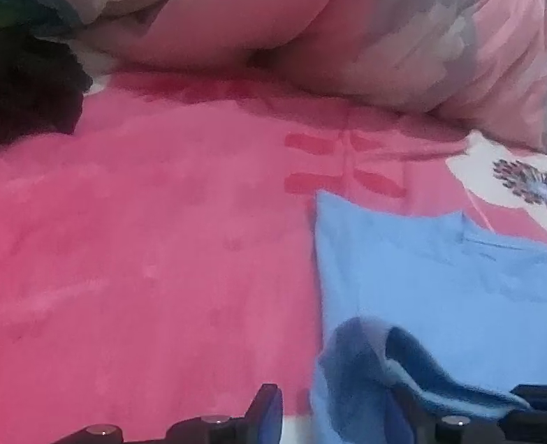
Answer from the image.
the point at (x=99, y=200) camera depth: 276 millimetres.
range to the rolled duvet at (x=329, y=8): 454 millimetres.
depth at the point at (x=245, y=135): 416 millimetres.
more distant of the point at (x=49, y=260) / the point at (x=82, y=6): The point at (x=82, y=6).
